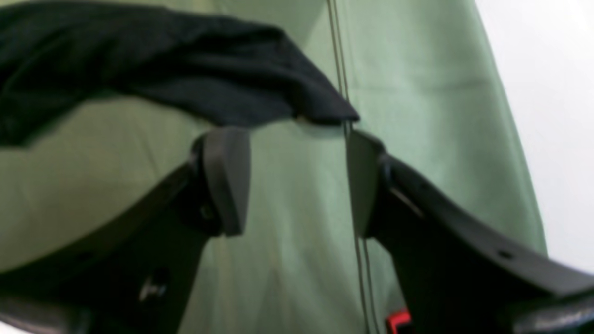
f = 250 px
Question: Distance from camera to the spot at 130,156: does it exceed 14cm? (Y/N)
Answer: Y

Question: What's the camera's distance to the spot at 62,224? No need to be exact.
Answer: Roughly 19cm from the viewpoint.

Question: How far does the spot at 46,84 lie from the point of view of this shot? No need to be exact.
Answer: Maybe 21cm.

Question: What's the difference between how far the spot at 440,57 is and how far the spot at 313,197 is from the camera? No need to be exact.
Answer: Approximately 5cm.

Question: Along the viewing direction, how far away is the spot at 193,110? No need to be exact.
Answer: The spot at 193,110 sits about 22cm away.

